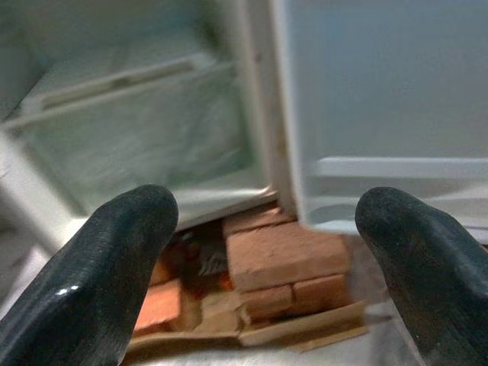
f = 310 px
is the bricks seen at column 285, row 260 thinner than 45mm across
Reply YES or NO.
NO
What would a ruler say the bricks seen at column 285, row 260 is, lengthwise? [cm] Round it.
about 20cm
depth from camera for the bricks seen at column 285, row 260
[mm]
about 529mm
